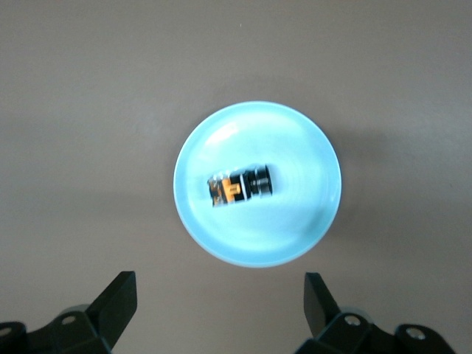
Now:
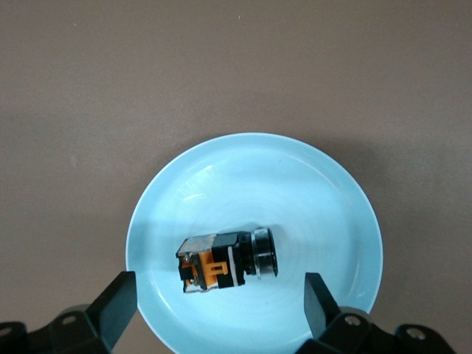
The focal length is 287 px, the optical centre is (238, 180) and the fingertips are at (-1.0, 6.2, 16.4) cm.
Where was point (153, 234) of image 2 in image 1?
[189, 175]
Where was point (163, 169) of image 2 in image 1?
[195, 130]
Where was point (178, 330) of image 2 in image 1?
[208, 235]
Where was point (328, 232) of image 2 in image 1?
[306, 167]
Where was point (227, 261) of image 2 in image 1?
[239, 183]
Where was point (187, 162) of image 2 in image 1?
[211, 124]
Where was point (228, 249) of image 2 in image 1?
[240, 176]
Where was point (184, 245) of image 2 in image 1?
[211, 178]
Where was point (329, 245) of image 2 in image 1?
[307, 176]
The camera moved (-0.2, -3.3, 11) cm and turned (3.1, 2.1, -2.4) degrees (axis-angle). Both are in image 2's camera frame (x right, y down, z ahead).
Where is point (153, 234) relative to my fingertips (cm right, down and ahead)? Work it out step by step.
Same point in image 1: (189, 175)
Lens distortion: small
Corrected for the turn = (189, 175) rotated by (-3.1, -2.1, 2.4) degrees = (178, 188)
Shift in y = 188 − 234 = -46 px
Pixels from centre = 188 − 180 = 8 px
Depth = (focal length × move down − pixels from centre × move ahead) / shift = (287 × (-3.3) − 8 × 11) / (-46) = (-947.1 − 88) / (-46) = -1035.1 / (-46) = 22.5 cm
Right of the camera = (x − centre x) × depth / focal length = (153 − 238) × 22.5 / 287 = -6.7 cm
Down from the camera = (y − centre y) × depth / focal length = (234 − 180) × 22.5 / 287 = 4.2 cm
Offset = (right, down, depth) − fingertips = (-6.7, 4.2, 22.5) − (-1.0, 6.2, 16.4) = (-5.7, -2.0, 6.1) cm
Is that point where the fingertips would close? no
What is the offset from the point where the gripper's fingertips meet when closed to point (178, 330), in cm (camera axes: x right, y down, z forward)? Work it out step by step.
Same point in image 1: (208, 235)
Lens distortion: small
Corrected for the turn = (208, 235) rotated by (-3.1, -2.1, 2.4) degrees = (194, 250)
Shift in y = 250 − 330 = -80 px
Pixels from centre = 250 − 180 = 70 px
Depth = (focal length × move down − pixels from centre × move ahead) / shift = (287 × (-3.3) − 70 × 11) / (-80) = (-947.1 − 770) / (-80) = -1717.1 / (-80) = 21.5 cm
Right of the camera ≈ -4.6 cm
Down from the camera ≈ 11.4 cm
Offset = (right, down, depth) − fingertips = (-4.6, 11.4, 21.5) − (-1.0, 6.2, 16.4) = (-3.6, 5.2, 5.1) cm
Is that point where the fingertips would close? no
